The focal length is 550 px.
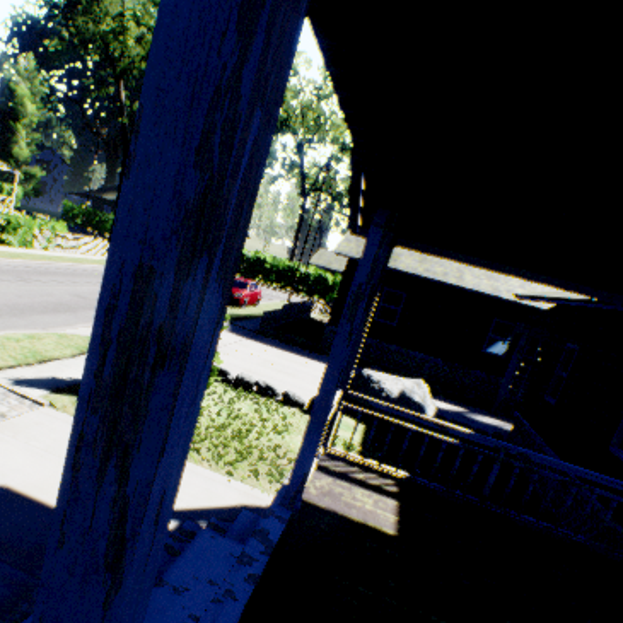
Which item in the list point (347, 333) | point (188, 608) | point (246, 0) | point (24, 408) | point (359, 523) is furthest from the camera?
point (24, 408)

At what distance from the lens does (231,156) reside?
3.04ft

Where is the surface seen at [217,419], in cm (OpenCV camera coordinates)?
(-210, 239, 1169)

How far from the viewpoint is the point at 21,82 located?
70.1 metres

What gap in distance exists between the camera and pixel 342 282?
2718 cm

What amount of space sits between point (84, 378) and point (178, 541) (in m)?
4.63

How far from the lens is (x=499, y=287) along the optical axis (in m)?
25.9

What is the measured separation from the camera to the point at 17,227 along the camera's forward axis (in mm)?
29592

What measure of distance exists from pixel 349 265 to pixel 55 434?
65.7 ft

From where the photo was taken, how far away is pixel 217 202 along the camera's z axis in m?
0.93

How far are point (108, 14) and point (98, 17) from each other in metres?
2.35

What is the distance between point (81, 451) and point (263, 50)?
779 millimetres

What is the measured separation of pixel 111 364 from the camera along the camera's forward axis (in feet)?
3.20

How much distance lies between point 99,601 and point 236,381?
13.9 metres

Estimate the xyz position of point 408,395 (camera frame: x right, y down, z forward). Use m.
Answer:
(2.74, 2.51, 16.31)

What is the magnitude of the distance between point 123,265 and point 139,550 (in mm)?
565

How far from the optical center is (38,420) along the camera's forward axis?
8.71 metres

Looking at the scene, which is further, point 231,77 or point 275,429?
point 275,429

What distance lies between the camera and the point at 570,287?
8.49 metres

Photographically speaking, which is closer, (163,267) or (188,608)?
(163,267)

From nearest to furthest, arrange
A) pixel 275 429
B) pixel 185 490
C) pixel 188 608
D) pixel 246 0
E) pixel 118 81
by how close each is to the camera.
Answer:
pixel 246 0 < pixel 188 608 < pixel 185 490 < pixel 275 429 < pixel 118 81

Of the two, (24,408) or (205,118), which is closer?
(205,118)

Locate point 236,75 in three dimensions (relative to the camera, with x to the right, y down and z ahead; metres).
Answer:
(-0.13, -0.37, 0.92)
